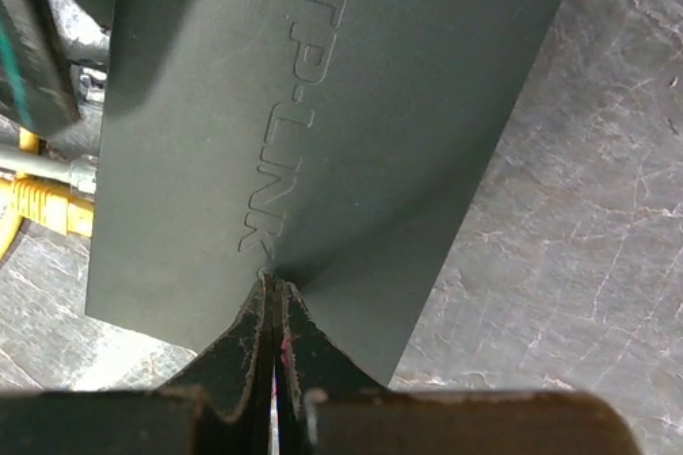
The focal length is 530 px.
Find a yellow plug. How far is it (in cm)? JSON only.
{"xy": [48, 203], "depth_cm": 17.0}
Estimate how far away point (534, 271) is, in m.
0.166
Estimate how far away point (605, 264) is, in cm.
16.1
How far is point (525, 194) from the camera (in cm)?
15.6
